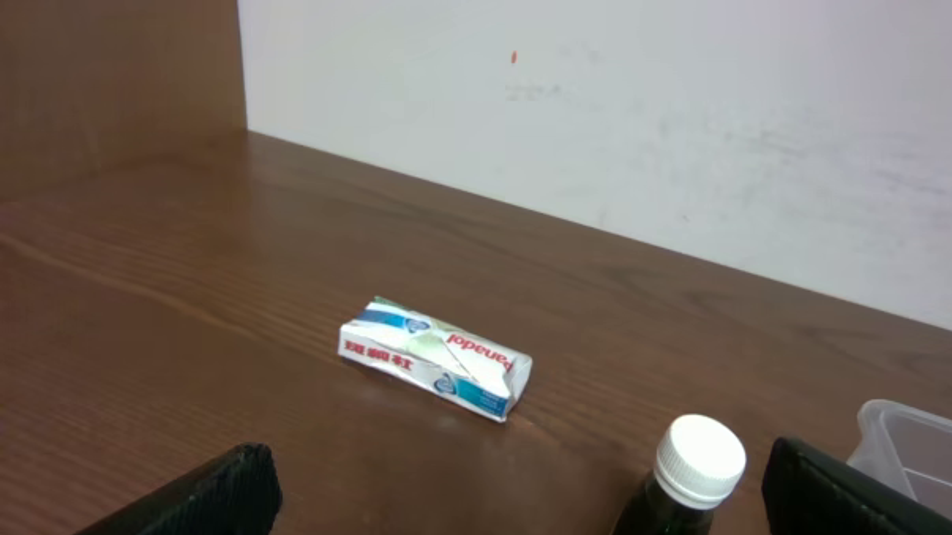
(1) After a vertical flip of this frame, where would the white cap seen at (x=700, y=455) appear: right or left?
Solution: Right
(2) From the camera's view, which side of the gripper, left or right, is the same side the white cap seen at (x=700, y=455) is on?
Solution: Right
